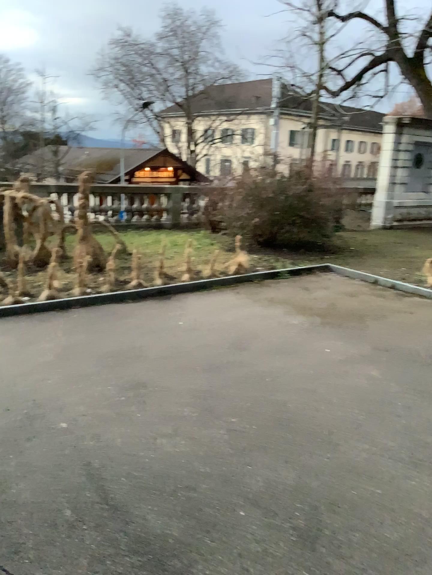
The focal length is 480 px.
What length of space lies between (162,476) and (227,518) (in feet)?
1.37

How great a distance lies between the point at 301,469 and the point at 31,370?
81.1 inches

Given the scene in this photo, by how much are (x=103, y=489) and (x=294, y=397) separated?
145 centimetres

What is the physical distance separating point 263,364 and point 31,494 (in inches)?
78.6

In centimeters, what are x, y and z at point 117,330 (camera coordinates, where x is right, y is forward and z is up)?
(-89, 435, -45)

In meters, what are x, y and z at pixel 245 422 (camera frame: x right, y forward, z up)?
(0.18, 2.90, -0.86)

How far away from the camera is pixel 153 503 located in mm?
2186

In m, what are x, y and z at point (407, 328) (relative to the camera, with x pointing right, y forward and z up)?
(1.87, 4.65, -0.46)

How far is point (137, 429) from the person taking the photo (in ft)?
9.12

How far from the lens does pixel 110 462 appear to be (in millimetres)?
2459

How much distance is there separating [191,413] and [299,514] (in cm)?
100

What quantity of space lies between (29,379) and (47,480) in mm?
1171

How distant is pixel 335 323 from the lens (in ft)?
15.5

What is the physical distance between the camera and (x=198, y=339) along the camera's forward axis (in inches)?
166

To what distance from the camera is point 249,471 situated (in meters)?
2.44

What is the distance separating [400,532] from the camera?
6.81 ft

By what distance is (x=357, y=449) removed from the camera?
267 centimetres

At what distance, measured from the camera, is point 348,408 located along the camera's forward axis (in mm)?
3098
